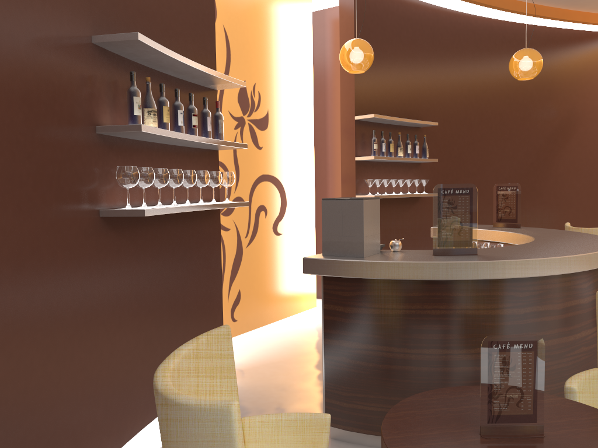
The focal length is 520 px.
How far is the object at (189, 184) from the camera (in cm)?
330.5
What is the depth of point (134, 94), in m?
2.688
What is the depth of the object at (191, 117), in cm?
335.1
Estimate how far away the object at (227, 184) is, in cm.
377.6
